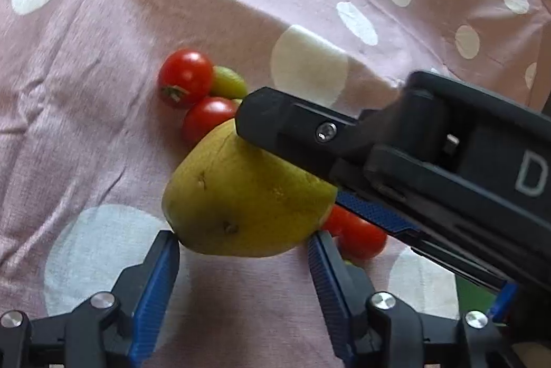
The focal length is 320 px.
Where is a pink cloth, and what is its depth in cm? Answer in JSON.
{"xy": [3, 148], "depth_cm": 9.2}
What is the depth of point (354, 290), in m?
0.081
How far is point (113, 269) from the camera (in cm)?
12.4
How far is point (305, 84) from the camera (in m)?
0.228
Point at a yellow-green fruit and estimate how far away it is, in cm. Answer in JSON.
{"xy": [235, 201], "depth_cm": 9.8}
